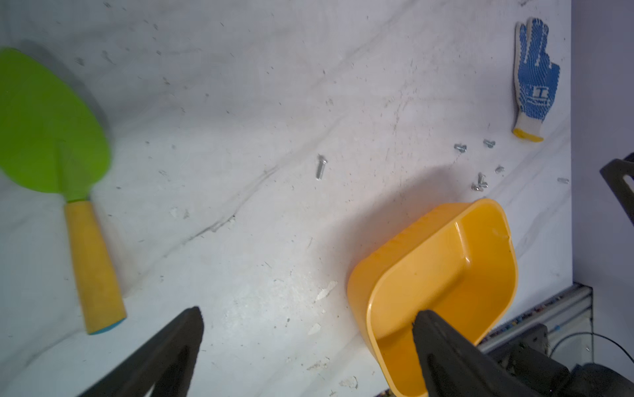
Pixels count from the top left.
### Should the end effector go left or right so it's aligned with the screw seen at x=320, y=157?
right

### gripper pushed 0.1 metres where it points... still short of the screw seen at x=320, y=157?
yes

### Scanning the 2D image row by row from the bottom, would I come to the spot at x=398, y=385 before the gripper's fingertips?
yes

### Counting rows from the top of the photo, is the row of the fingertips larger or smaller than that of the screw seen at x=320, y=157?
larger

